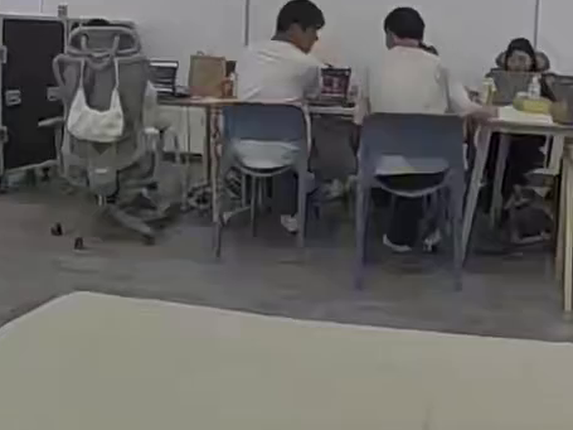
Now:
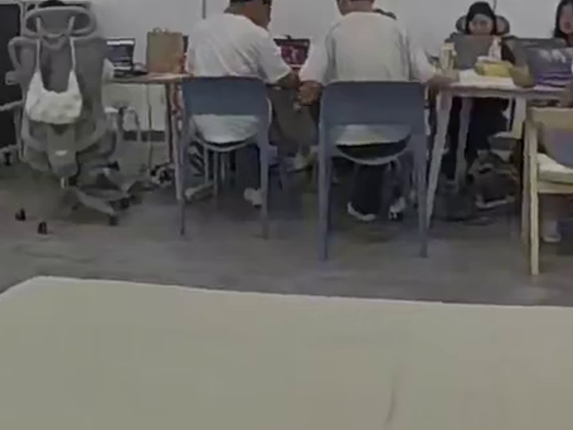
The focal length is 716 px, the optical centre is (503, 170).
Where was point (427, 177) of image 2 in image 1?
[463, 210]
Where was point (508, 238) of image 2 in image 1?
[542, 275]
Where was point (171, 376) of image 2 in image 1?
[207, 395]
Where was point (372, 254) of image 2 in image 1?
[406, 285]
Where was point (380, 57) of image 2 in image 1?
[420, 90]
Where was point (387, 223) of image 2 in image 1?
[422, 255]
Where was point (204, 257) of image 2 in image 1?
[238, 280]
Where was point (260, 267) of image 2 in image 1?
[293, 293]
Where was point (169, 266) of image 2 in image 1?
[203, 287]
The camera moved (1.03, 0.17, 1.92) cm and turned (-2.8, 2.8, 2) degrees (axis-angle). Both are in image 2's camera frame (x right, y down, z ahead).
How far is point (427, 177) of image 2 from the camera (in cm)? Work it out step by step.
Match in image 1: (463, 210)
Lens distortion: small
Without the rotation = (463, 210) rotated by (2.8, -2.8, -2) degrees = (429, 177)
Disparity in x = 429 - 427 = 2 px, too small to triangulate
Depth by eye ≈ 348.9 cm
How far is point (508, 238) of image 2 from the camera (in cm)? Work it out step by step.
Match in image 1: (542, 275)
Lens distortion: small
Without the rotation = (542, 275) rotated by (2.8, -2.8, -2) degrees = (510, 239)
Disparity in x = 510 - 508 = 2 px, too small to triangulate
Depth by eye ≈ 358.4 cm
